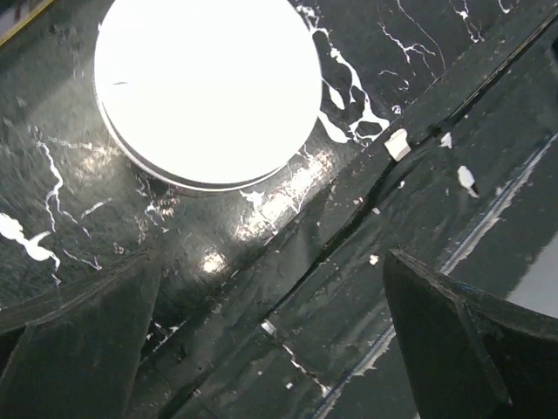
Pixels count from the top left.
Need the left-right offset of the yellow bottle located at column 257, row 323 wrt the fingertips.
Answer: I don't see the yellow bottle anywhere in the frame.
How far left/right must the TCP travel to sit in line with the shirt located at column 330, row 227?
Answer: I can't find the shirt in this picture.
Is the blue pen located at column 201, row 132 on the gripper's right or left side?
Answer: I can't answer that: there isn't a blue pen in the photo.
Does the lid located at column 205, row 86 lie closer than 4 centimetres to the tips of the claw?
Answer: No
